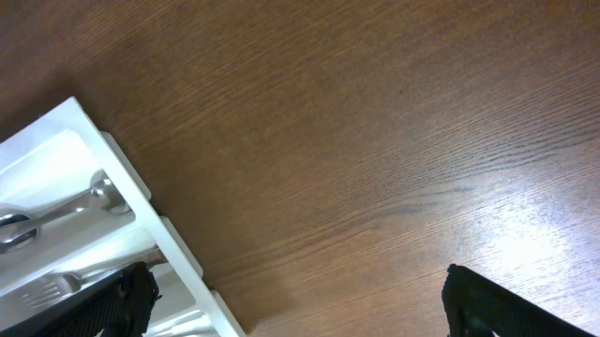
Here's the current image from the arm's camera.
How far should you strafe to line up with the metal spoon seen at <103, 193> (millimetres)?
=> 207 mm left or so.
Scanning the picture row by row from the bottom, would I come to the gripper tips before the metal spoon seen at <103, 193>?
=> Yes.
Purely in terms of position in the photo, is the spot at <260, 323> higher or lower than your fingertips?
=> In the photo, the spot at <260, 323> appears lower than the fingertips.
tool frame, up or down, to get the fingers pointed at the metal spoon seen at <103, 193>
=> It's down in the gripper's frame.
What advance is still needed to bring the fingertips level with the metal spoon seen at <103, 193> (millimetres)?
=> 207 mm forward.
